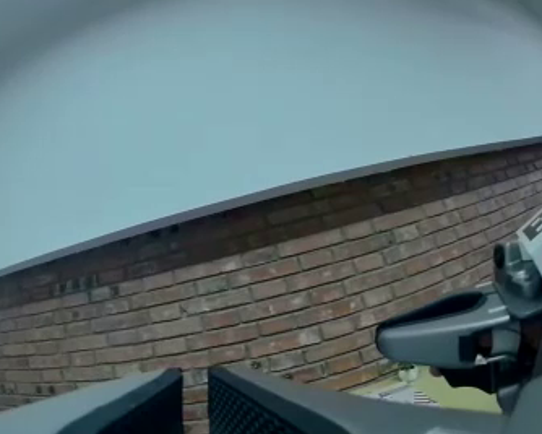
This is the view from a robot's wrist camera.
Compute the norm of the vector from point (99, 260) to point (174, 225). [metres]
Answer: around 0.32 m
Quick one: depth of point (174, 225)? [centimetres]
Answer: around 82 cm
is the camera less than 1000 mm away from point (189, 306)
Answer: yes
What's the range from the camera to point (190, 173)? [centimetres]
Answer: around 73 cm
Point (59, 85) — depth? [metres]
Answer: around 0.82 m
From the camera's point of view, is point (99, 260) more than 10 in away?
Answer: yes
